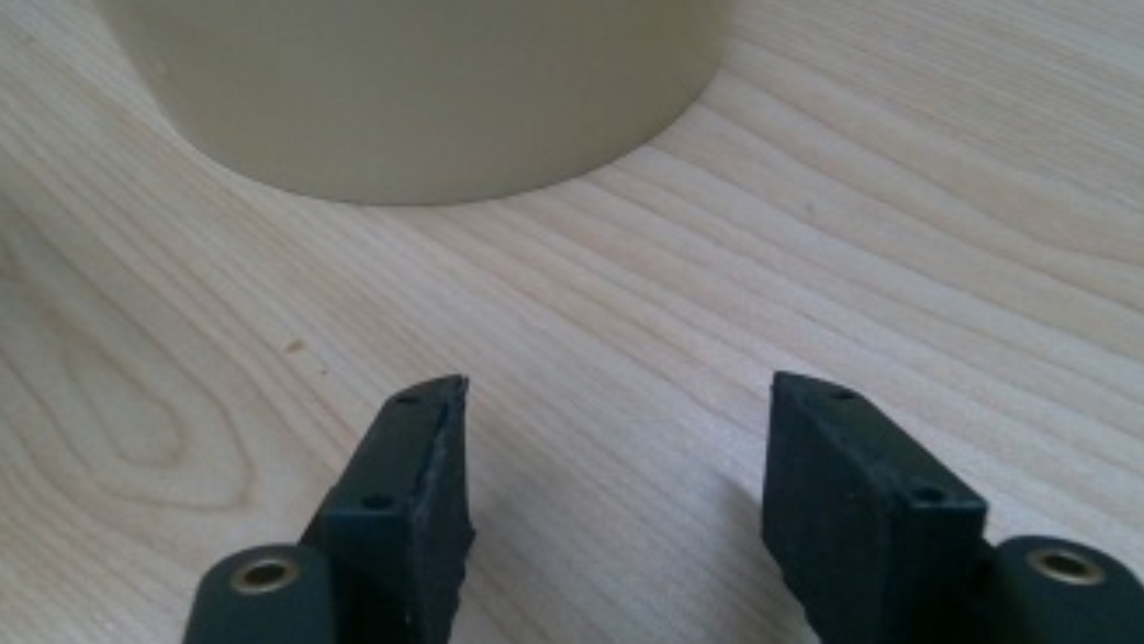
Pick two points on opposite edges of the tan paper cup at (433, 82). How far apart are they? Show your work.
Physical size ≈ 10.5 cm
Edges: (148, 82), (704, 82)
Size in pixels = 704 - 148 = 556 px
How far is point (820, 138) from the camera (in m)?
0.152
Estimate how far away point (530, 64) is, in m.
0.122
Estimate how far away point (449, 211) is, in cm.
14.2
